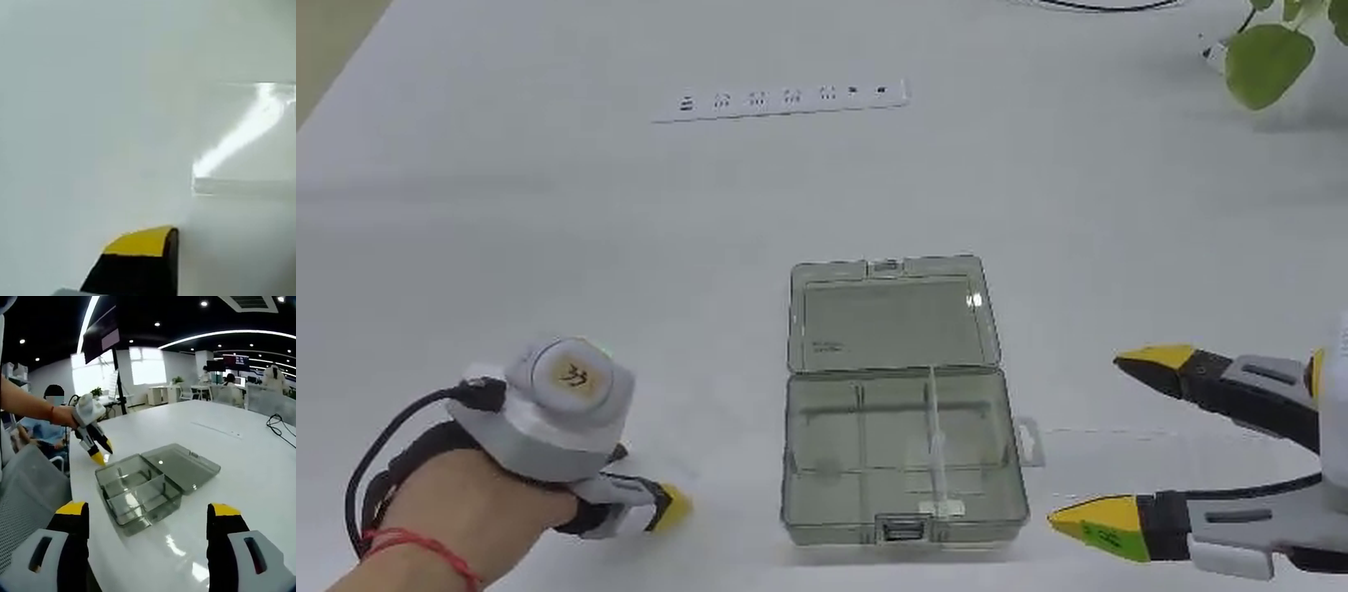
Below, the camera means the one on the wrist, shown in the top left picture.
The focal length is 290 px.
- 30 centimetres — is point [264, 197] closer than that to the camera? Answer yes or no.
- Yes
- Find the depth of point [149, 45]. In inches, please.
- 6.5 inches
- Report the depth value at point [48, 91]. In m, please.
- 0.182 metres
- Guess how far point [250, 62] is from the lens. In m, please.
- 0.142 metres
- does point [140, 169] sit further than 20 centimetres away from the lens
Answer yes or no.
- No
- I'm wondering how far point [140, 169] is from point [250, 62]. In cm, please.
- 8.2 centimetres
